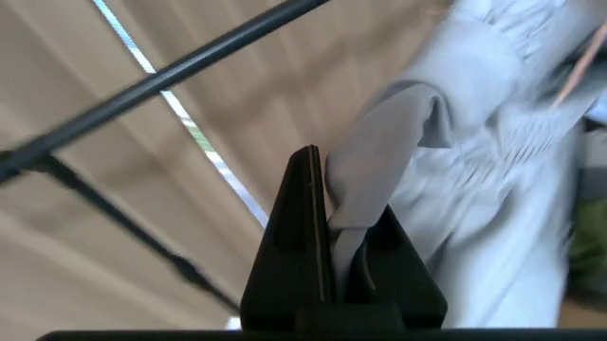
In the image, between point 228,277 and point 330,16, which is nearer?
point 330,16

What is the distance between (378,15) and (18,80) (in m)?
0.61

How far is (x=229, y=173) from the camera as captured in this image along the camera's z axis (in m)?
0.67

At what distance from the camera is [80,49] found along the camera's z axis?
43.5 cm

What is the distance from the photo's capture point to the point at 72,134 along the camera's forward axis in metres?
0.33

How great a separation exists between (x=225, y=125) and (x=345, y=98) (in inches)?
10.90

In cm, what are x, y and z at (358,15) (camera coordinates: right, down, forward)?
(11.4, -30.4, 59.9)

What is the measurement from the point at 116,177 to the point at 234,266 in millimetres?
429

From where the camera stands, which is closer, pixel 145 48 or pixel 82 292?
pixel 145 48

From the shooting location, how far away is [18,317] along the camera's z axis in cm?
68.4

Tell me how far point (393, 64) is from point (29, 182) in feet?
2.43

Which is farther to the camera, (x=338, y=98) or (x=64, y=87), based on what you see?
(x=338, y=98)

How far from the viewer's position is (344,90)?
2.250 feet

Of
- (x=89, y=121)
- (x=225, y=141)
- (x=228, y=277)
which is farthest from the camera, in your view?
(x=228, y=277)

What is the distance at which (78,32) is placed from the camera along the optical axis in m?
0.42

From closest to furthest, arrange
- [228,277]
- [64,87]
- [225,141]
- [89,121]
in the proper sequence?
[89,121] → [64,87] → [225,141] → [228,277]

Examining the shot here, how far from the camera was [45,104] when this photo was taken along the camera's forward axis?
46.7cm

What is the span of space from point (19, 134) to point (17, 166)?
8.45 inches

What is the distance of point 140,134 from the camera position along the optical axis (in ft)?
1.75

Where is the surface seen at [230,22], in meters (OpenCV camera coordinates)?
(-0.114, -0.247, 0.510)

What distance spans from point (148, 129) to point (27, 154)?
22.7 cm

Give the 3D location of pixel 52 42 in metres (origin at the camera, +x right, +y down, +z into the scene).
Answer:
(-0.338, -0.177, 0.419)

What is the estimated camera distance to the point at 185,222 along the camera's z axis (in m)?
0.71
